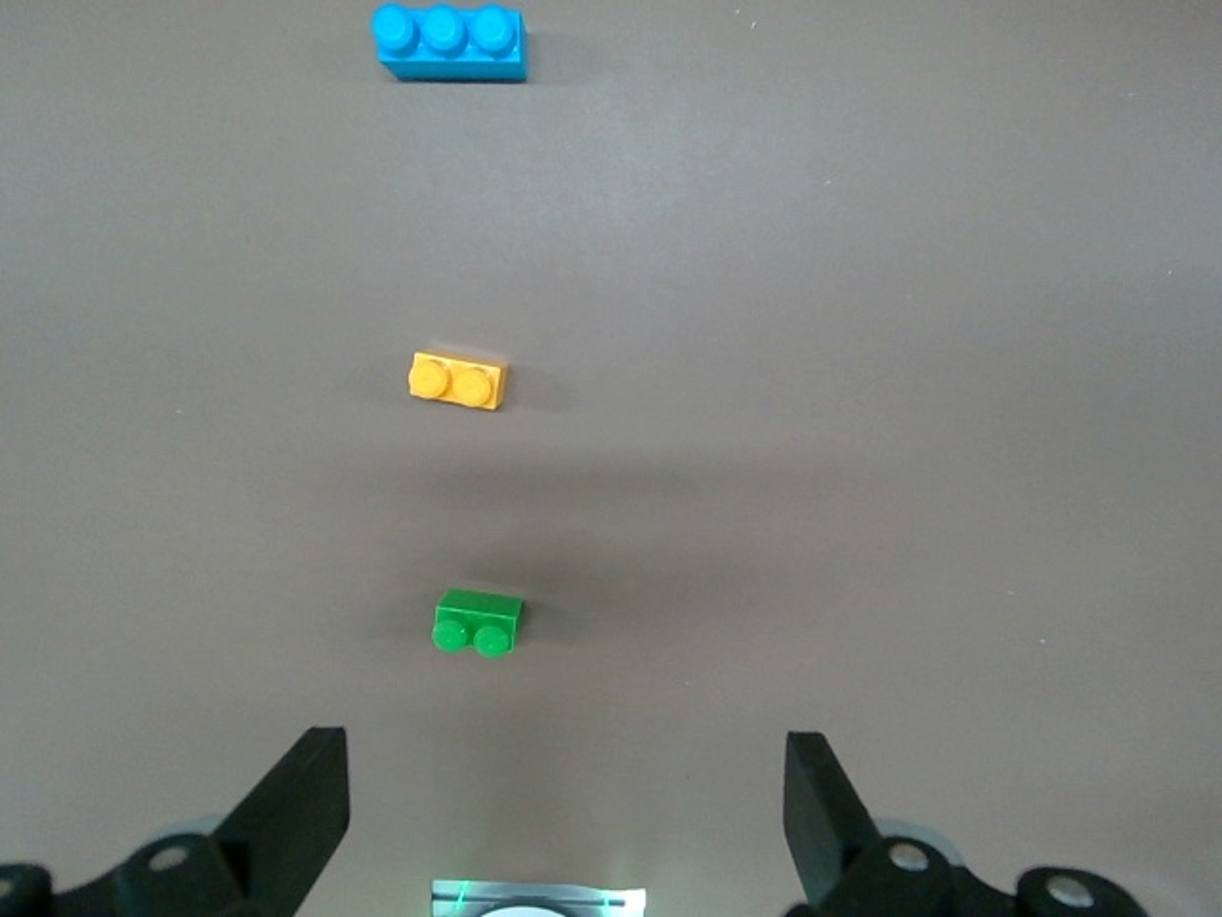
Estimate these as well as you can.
Input: If the screen darkens row by row starting at the bottom, which of the yellow block near [443, 377] or the green two-stud brick near [472, 619] goes dark first?
(1) the yellow block
(2) the green two-stud brick
Output: 2
Input: A curtain is lowered over the photo from its top edge. Which of the blue three-stud brick near [440, 42] or the green two-stud brick near [472, 619] gets covered first?
(1) the blue three-stud brick
(2) the green two-stud brick
Output: 1
